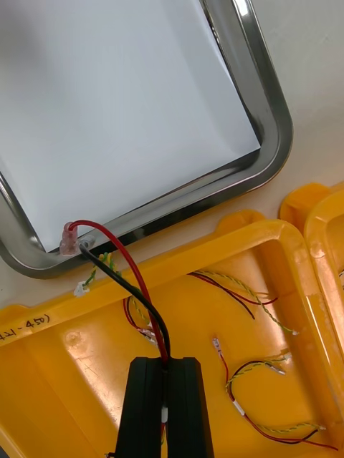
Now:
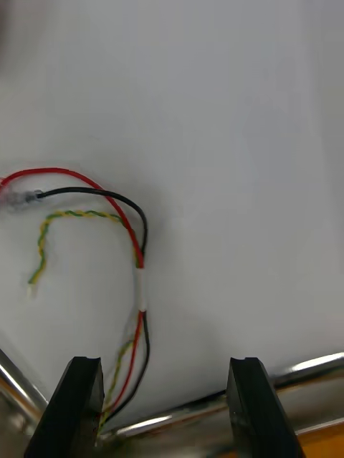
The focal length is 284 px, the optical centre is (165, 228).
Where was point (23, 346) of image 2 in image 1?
[10, 164]
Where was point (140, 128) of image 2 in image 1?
[63, 11]
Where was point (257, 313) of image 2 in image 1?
[150, 132]
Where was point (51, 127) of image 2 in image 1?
[19, 14]
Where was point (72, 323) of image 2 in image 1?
[38, 143]
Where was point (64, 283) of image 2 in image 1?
[31, 113]
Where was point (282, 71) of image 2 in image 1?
out of view
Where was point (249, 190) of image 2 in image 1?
[126, 44]
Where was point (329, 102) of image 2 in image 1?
out of view
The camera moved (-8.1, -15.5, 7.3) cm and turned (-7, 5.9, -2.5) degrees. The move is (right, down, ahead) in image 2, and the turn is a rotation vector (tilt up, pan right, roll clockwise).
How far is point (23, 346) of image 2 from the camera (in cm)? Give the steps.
Same point in image 1: (10, 164)
Lens distortion: small
With the camera's turn undone = (10, 164) rotated by (7, -5.9, 2.5) degrees = (-33, 112)
Shift in y = 112 - 346 = -234 px
Pixels from centre = 112 - 228 = -116 px
Depth = (focal length * move down - pixels from centre * move ahead) / shift = (284 * (-15.5) - (-116) * 7.3) / (-234) = (-4402 - (-846.8)) / (-234) = -3555.2 / (-234) = 15.2 cm
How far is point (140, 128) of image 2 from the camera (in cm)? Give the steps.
Same point in image 1: (63, 11)
Lens distortion: too large to triangulate
Depth: about 10.9 cm
